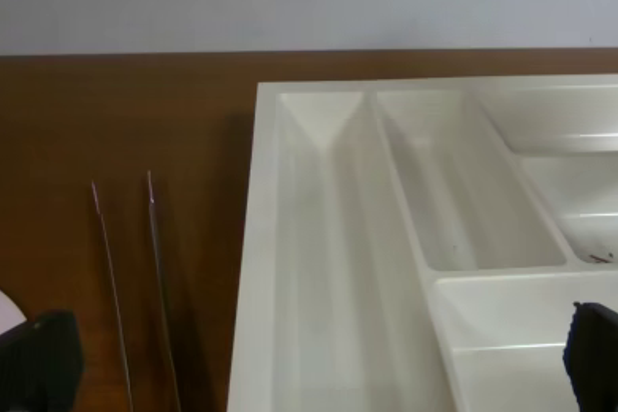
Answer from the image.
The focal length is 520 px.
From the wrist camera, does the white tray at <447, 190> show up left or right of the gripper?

I'm going with right.

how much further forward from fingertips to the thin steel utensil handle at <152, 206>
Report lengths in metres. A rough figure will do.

0.25 m more.

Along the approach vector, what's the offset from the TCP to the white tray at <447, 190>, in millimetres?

About 262 mm, forward only.

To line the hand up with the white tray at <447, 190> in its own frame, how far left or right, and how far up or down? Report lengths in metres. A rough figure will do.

Aligning the claw with the white tray at <447, 190> in the gripper's frame takes 0.09 m to the right and 0.12 m down.

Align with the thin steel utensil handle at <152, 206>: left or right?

From what I can see, left.

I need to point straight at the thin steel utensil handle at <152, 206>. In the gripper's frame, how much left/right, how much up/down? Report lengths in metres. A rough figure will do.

It's 0.13 m to the left and 0.13 m down.

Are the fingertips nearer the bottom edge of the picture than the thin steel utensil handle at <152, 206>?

Yes.

